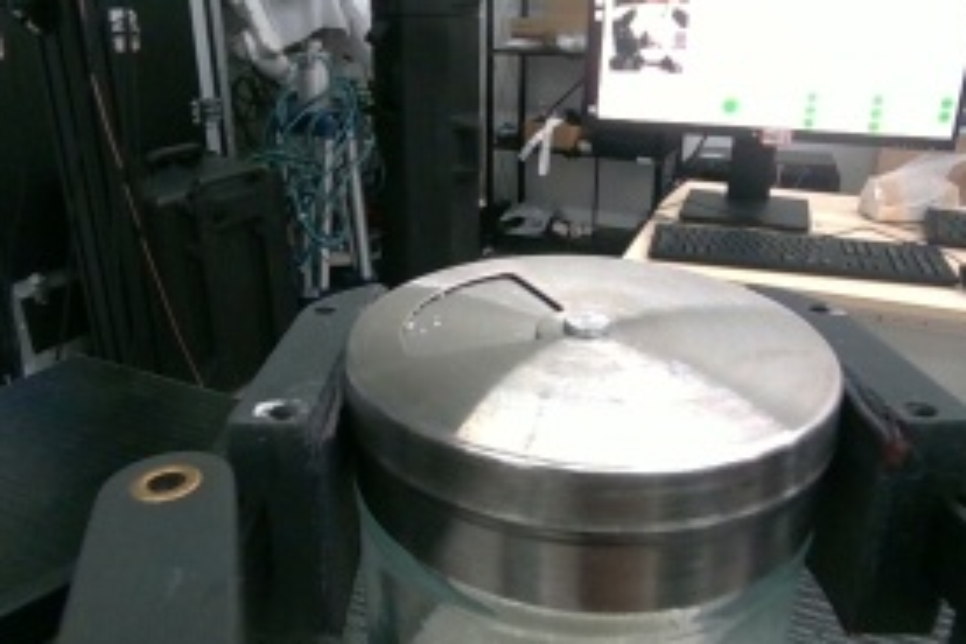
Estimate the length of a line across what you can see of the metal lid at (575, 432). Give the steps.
Real size ≈ 4.5 cm
Edges: (358, 432), (831, 432)
Apparent size = 831 − 358 = 473 px
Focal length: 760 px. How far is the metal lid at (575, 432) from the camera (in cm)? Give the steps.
Distance from the camera = focal length × real size / apparent size = 760 × 4.5 / 473 = 7.2 cm
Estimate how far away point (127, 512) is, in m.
0.063
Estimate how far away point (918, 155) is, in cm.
146.3
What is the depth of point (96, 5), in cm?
110.7
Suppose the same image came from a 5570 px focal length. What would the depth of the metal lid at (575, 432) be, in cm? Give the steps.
Distance from the camera = focal length × real size / apparent size = 5570 × 4.5 / 473 = 53.0 cm
